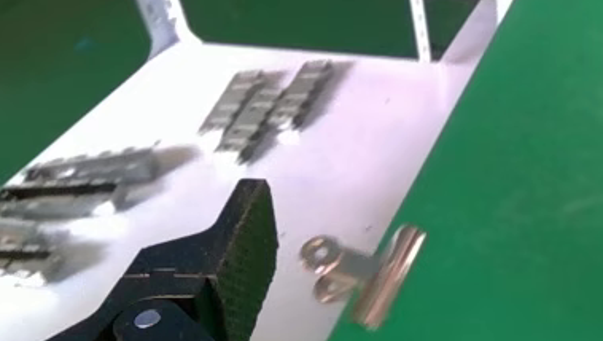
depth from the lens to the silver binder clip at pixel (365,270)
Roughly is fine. 412 millimeters
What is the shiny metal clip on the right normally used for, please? Holding papers together
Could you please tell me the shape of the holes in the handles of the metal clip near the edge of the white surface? The holes are round.
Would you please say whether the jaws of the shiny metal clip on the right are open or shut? The clip's jaws appear to be shut.
